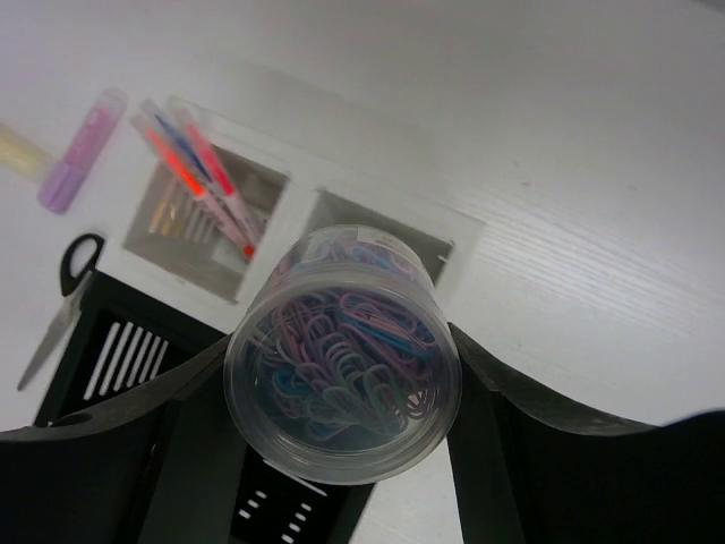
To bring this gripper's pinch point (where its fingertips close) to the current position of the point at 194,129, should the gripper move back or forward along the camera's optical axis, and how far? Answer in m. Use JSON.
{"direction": "forward", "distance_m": 0.083}

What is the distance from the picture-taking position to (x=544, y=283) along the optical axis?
339 millimetres

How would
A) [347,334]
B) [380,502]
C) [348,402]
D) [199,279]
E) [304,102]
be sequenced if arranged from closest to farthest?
[380,502]
[348,402]
[347,334]
[199,279]
[304,102]

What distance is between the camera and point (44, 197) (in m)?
0.383

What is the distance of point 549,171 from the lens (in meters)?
0.343

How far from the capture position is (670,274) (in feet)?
1.074

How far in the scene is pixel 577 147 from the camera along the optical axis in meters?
0.341

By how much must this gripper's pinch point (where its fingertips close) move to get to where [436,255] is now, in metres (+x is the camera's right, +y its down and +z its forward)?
(0.044, -0.030, 0.090)

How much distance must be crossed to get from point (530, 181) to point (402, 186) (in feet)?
0.324

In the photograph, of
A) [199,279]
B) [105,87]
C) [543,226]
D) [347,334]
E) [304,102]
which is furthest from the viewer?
[105,87]

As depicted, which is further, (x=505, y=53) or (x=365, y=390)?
(x=505, y=53)

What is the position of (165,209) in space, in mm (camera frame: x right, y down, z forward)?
(-119, -40, 268)

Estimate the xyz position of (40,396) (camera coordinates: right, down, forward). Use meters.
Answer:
(-0.289, 0.108, 0.394)

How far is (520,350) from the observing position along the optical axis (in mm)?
339

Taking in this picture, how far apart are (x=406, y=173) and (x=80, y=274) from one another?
0.294 metres

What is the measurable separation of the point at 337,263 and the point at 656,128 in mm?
331

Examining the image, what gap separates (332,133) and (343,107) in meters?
0.024

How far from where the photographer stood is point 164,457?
0.032 m

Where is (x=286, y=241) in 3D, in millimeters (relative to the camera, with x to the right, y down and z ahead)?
(-41, -17, 234)

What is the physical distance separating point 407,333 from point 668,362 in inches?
12.00

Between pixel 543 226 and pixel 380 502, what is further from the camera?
pixel 543 226

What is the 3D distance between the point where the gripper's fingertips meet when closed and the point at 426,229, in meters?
0.094

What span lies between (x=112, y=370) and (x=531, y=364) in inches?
11.46

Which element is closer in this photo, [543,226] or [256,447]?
[256,447]

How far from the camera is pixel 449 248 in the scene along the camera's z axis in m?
0.225

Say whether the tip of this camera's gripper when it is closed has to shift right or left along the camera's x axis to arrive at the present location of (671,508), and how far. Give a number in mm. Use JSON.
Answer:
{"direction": "right", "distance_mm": 33}

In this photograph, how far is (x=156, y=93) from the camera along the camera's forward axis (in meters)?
0.391
